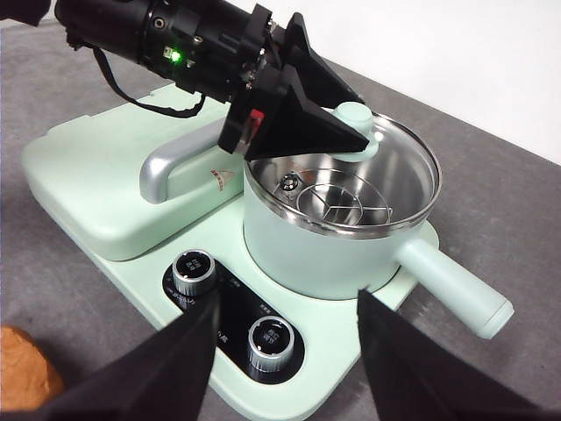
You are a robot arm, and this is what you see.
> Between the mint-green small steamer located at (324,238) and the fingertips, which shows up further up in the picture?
In the picture, the mint-green small steamer located at (324,238) appears further up.
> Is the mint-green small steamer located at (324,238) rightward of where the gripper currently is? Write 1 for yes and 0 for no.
1
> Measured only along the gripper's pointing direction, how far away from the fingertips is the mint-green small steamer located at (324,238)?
About 0.144 meters along the axis.
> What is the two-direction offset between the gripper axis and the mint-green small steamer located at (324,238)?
It's 0.025 meters to the right and 0.046 meters down.
